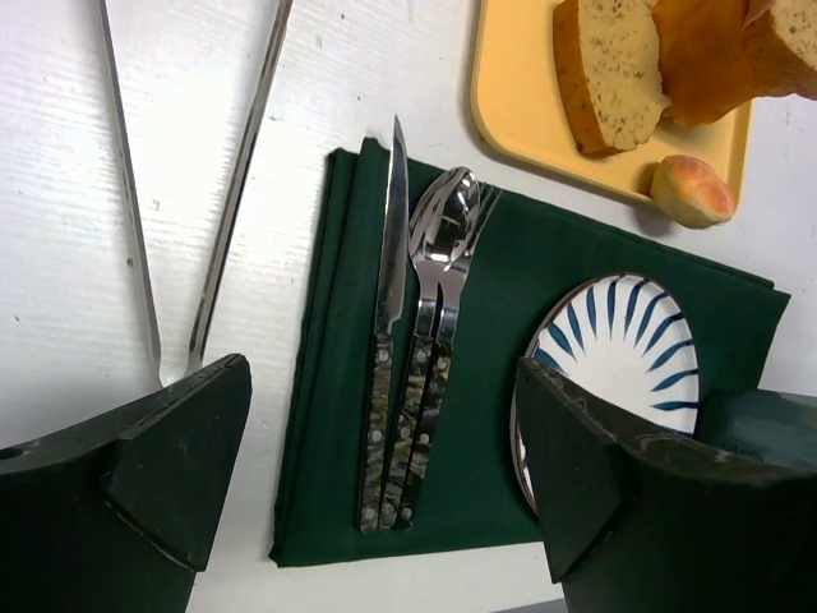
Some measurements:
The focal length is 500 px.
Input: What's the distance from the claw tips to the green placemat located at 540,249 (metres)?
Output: About 0.218 metres.
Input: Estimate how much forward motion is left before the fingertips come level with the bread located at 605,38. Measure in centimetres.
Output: About 27.8 centimetres.
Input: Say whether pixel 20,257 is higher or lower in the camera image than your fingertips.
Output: Higher.
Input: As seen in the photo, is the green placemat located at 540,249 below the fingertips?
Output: No.
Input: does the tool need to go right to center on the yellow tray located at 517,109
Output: Yes.
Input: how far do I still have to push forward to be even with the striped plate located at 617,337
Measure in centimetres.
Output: About 14.5 centimetres.
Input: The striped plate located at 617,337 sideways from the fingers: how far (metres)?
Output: Right 0.171 metres.
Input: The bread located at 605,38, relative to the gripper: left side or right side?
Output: Right.
